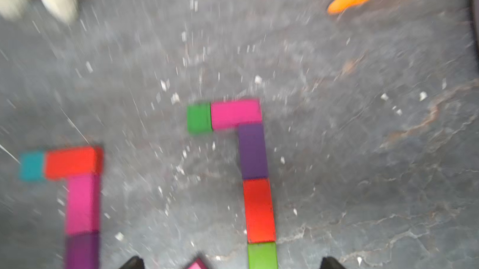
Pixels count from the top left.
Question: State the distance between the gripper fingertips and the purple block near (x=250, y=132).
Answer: Close to 15.6 cm.

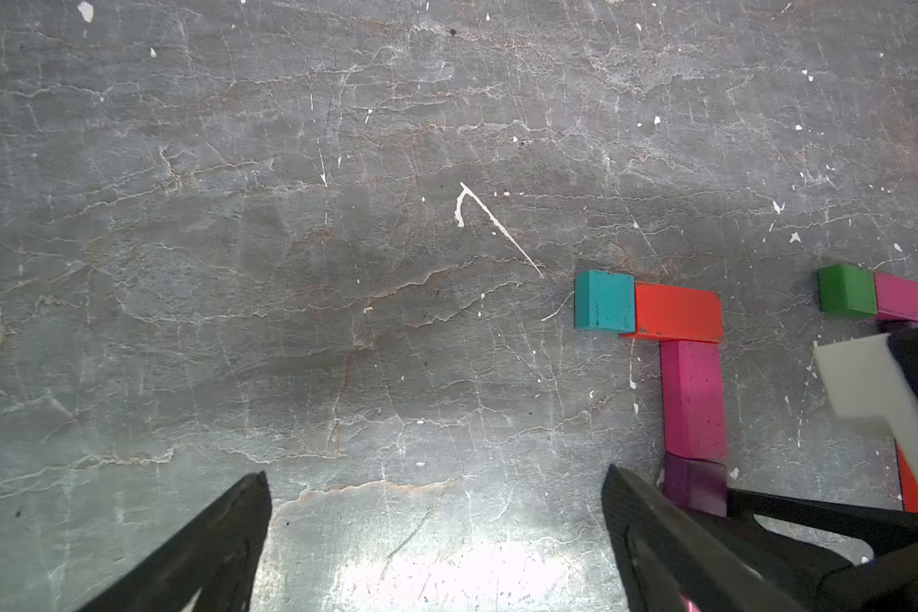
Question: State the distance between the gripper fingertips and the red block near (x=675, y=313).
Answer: Close to 18.0 cm.

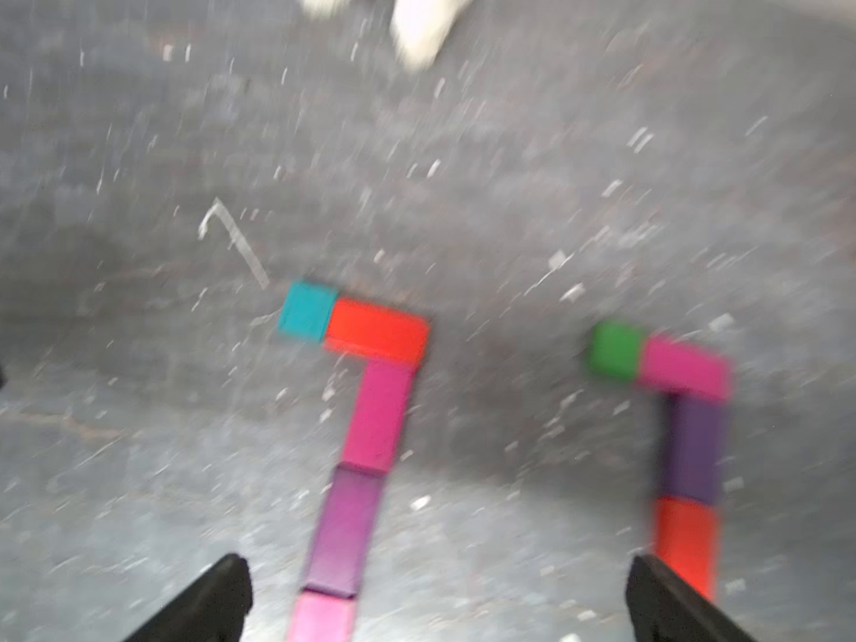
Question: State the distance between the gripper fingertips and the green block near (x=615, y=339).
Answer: Close to 20.2 cm.

